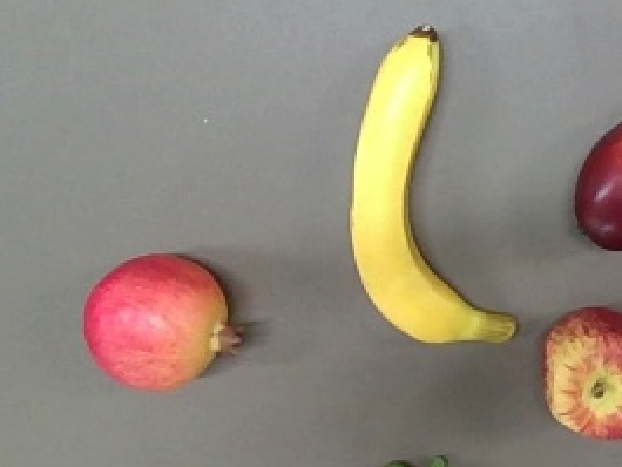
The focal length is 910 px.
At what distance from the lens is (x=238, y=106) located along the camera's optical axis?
0.556 metres

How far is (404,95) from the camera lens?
19.56 inches

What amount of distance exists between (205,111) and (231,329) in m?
0.131

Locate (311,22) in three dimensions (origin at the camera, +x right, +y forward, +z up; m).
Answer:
(0.001, 0.534, 0.123)

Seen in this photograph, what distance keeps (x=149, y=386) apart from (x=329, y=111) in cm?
18.8

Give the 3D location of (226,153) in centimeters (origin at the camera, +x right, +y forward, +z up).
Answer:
(-4.8, 56.4, 4.9)

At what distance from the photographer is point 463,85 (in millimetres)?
523

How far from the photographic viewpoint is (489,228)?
0.539 metres

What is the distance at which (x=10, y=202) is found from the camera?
23.62 inches

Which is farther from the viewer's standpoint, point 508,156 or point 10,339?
point 10,339

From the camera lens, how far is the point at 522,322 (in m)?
0.548

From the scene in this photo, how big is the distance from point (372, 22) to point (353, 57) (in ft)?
0.076

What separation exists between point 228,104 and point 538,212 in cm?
19.5

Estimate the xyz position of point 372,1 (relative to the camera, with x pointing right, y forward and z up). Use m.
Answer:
(0.036, 0.524, 0.135)

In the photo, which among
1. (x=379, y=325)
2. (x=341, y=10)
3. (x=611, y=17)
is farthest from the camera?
(x=379, y=325)

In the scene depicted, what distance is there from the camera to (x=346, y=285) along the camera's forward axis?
0.566 metres

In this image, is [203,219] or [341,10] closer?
[341,10]

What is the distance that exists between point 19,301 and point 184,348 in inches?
5.37

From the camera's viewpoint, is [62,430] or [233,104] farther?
[62,430]

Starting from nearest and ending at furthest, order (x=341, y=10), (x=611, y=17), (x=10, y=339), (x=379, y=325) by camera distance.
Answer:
(x=611, y=17)
(x=341, y=10)
(x=379, y=325)
(x=10, y=339)

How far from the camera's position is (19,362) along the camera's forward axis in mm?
624

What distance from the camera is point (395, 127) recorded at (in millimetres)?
503

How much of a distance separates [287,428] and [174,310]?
11.9 centimetres
